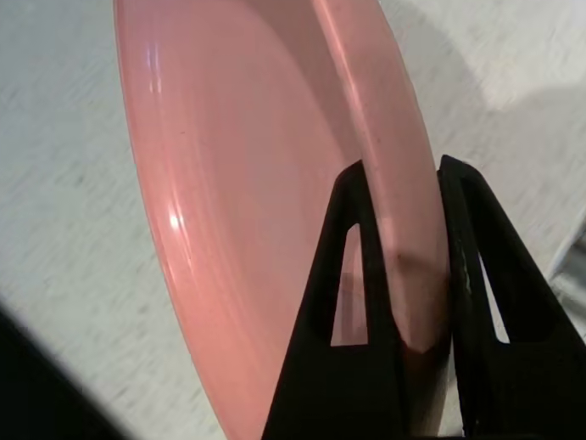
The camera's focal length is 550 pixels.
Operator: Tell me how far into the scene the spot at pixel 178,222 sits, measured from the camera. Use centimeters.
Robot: 25cm
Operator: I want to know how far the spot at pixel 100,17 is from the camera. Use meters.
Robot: 0.38m
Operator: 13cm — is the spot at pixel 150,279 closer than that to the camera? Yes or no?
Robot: No
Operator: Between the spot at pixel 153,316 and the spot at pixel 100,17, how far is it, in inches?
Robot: 8in
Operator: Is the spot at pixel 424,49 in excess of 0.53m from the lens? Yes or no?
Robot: No
